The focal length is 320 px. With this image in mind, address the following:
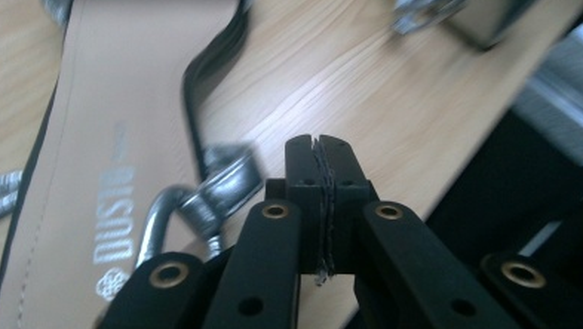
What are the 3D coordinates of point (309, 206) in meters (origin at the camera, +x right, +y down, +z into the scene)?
(0.005, 0.011, 0.085)

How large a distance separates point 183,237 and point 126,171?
27 millimetres

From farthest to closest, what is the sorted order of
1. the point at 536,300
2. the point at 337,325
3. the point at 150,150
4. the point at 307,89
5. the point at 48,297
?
the point at 307,89 → the point at 337,325 → the point at 150,150 → the point at 48,297 → the point at 536,300

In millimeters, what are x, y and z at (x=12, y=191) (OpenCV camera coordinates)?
(-79, 8, 91)

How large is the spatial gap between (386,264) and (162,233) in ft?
0.19

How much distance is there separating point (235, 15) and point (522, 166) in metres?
0.25

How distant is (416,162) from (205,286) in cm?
13.2

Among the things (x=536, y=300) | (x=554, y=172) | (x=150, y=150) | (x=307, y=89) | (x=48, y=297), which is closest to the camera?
(x=536, y=300)

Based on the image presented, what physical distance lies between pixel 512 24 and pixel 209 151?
0.19m

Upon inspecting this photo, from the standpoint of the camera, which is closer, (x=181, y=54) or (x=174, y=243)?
(x=174, y=243)

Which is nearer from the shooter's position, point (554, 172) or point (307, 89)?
point (307, 89)

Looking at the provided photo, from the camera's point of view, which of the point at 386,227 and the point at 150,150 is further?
the point at 150,150

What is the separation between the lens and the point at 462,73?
0.631ft

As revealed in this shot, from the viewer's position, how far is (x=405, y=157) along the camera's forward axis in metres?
0.16

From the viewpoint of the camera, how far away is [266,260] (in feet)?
0.20

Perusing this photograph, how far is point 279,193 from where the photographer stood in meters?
0.09

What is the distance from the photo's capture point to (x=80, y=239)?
82 mm

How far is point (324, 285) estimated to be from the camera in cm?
13.5

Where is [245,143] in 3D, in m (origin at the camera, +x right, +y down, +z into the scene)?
(-0.022, -0.010, 0.154)

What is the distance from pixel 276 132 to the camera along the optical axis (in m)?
0.16

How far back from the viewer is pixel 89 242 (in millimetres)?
82

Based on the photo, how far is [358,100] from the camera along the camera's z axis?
0.568 feet
